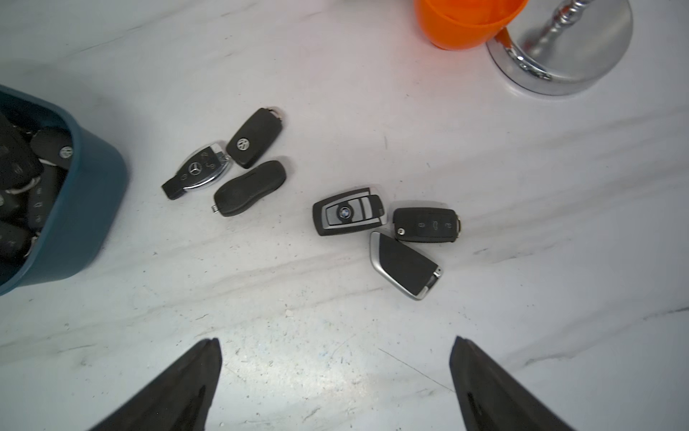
**The chrome-tipped fob near (204, 166): how long?**
It comes to about 2.9 inches.

**Teleop here, how wide is the chrome-tipped fob near (204, 166) so I can set the jaws?**
1.4 inches

**What's the depth of the chrome-tipped fob near (204, 166) in this frame?**
10.2 inches or so.

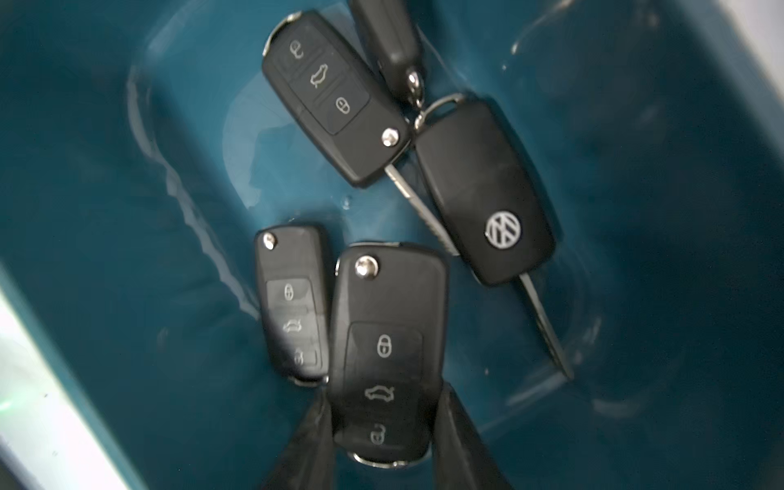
**The black three-button flip-key fob near (344, 109): how long?**
It comes to about 2.6 inches.

**Teleop here, how wide is the black three-button flip-key fob near (344, 109) so I can set the jaws?**
1.3 inches

**What's the depth of the black three-button flip-key fob near (344, 109) in this frame?**
4.1 inches or so.

